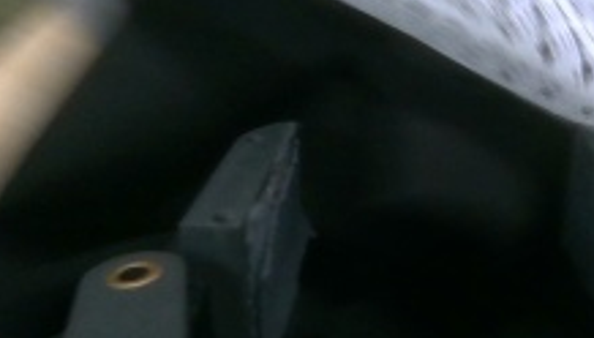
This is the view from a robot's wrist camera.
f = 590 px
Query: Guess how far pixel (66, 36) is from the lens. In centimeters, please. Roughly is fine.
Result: Approximately 28 centimeters.
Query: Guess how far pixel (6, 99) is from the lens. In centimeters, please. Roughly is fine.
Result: Approximately 27 centimeters.
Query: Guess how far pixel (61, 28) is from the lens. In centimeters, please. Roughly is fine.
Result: Approximately 29 centimeters.
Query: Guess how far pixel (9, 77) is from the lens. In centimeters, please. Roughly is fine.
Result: Approximately 27 centimeters.
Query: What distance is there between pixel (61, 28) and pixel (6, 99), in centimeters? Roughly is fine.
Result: Approximately 4 centimeters.
